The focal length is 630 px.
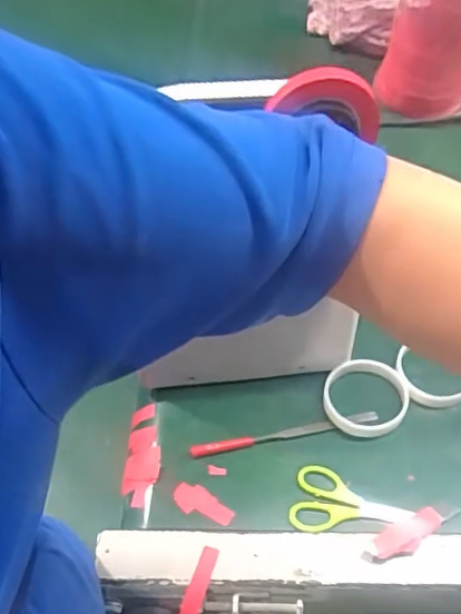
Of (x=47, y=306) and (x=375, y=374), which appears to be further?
(x=375, y=374)

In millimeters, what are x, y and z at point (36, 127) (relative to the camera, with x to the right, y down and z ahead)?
(-59, -53, 219)

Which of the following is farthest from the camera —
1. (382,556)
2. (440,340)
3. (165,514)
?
(165,514)

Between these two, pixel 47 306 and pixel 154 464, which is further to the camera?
pixel 154 464

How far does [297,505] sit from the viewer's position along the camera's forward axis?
549 millimetres

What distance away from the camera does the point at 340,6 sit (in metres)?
1.02

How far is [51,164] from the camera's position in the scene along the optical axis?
22.3 centimetres

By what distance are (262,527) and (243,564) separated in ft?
0.13

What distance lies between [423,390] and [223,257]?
43.1 centimetres

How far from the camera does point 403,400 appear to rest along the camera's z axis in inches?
23.89

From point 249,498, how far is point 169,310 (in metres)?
0.34

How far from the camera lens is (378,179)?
10.55 inches

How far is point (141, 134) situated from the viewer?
245 millimetres

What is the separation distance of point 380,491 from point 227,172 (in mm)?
398

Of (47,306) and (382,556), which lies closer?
(47,306)

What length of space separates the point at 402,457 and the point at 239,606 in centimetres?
20.7

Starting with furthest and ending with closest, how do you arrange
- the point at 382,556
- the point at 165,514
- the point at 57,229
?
the point at 165,514
the point at 382,556
the point at 57,229

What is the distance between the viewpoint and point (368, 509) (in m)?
0.54

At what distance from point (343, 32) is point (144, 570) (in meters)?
0.82

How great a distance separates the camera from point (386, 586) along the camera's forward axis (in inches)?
19.52

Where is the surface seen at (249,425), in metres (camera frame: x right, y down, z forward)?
(0.020, 0.119, 0.607)

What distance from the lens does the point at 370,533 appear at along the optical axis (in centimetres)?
52.5

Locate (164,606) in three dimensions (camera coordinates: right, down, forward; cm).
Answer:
(-5.8, 26.0, 51.1)
